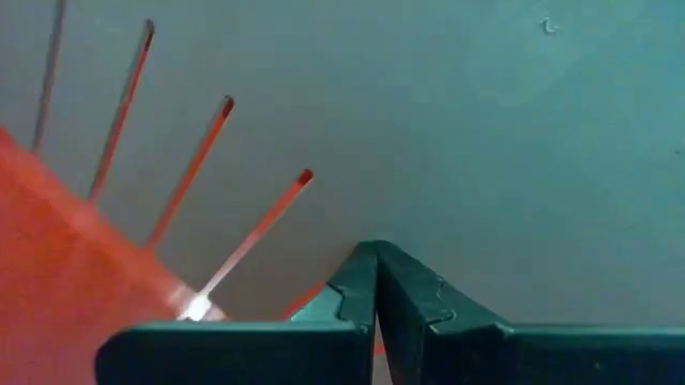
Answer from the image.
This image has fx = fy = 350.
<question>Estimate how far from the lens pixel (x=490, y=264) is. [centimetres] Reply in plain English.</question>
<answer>The depth of pixel (x=490, y=264) is 9.5 centimetres.</answer>
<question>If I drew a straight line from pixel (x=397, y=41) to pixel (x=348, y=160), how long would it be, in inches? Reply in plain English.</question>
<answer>The distance from pixel (x=397, y=41) to pixel (x=348, y=160) is 1.3 inches.</answer>
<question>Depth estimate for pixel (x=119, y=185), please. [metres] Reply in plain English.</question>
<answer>Pixel (x=119, y=185) lies at roughly 0.125 metres from the camera.</answer>
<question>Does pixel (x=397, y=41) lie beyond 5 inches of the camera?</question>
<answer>No.</answer>
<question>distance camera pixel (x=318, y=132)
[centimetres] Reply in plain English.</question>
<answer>Pixel (x=318, y=132) sits 9.7 centimetres from the camera.</answer>
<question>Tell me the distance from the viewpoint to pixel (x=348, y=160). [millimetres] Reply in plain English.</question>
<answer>The range from the camera to pixel (x=348, y=160) is 97 millimetres.</answer>
